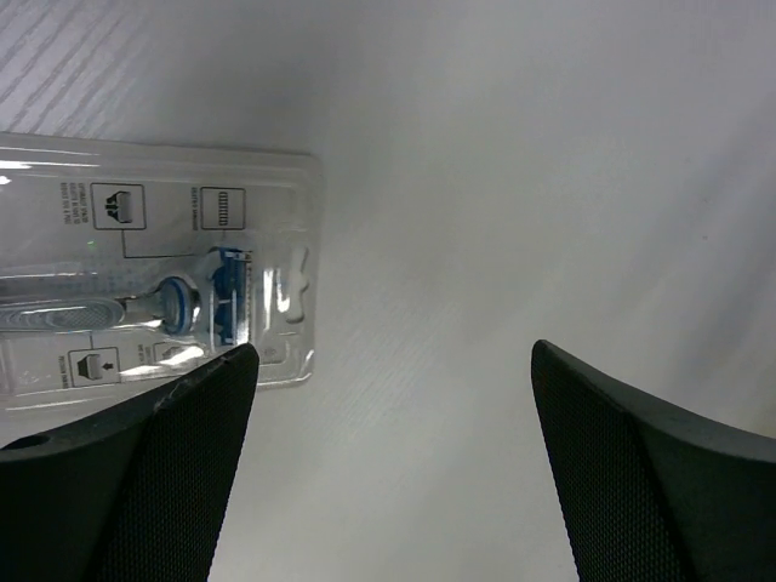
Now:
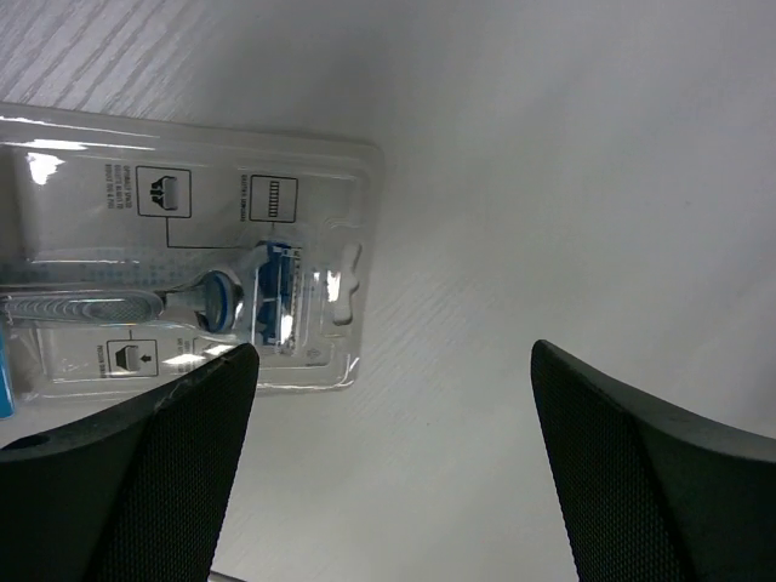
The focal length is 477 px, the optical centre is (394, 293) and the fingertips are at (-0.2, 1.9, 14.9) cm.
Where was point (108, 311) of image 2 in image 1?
[70, 318]
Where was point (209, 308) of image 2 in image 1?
[167, 312]
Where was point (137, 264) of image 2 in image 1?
[95, 276]
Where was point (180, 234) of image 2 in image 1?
[136, 245]
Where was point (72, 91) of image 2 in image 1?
[25, 116]
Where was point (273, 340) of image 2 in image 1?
[230, 340]
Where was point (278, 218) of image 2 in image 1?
[228, 226]
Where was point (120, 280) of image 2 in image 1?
[80, 291]
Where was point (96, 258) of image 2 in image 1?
[54, 272]
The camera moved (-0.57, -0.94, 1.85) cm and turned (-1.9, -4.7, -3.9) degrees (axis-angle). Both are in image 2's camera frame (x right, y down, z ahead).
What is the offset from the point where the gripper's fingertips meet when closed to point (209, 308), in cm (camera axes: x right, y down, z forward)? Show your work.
Match in image 1: (167, 312)
Lens distortion: small
Corrected for the turn = (167, 312) rotated by (1.9, 4.7, 3.9) degrees = (213, 282)
Shift in y = 282 - 308 = -26 px
Pixels from centre = 282 - 293 = -11 px
Depth = (focal length * move down - pixels from centre * move ahead) / shift = (477 * (-0.94) - (-11) * 1.85) / (-26) = (-448.38 - (-20.35)) / (-26) = -428.03 / (-26) = 16.5 cm
Right of the camera = (x - centre x) * depth / focal length = (209 - 394) * 16.5 / 477 = -6.4 cm
Down from the camera = (y - centre y) * depth / focal length = (308 - 293) * 16.5 / 477 = 0.5 cm
Offset = (right, down, depth) - fingertips = (-6.4, 0.5, 16.5) - (-0.2, 1.9, 14.9) = (-6.2, -1.4, 1.6) cm
Between the fingers? no
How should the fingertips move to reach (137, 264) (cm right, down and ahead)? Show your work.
Match in image 1: (95, 276)
Lens distortion: small
Corrected for the turn = (95, 276) rotated by (1.9, 4.7, 3.9) degrees = (149, 243)
Shift in y = 243 - 264 = -21 px
Pixels from centre = 243 - 293 = -50 px
Depth = (focal length * move down - pixels from centre * move ahead) / shift = (477 * (-0.94) - (-50) * 1.85) / (-21) = (-448.38 - (-92.5)) / (-21) = -355.88 / (-21) = 16.9 cm
Right of the camera = (x - centre x) * depth / focal length = (137 - 394) * 16.9 / 477 = -9.1 cm
Down from the camera = (y - centre y) * depth / focal length = (264 - 293) * 16.9 / 477 = -1.0 cm
Offset = (right, down, depth) - fingertips = (-9.1, -1.0, 16.9) - (-0.2, 1.9, 14.9) = (-8.9, -2.9, 2.0) cm
Between the fingers? no
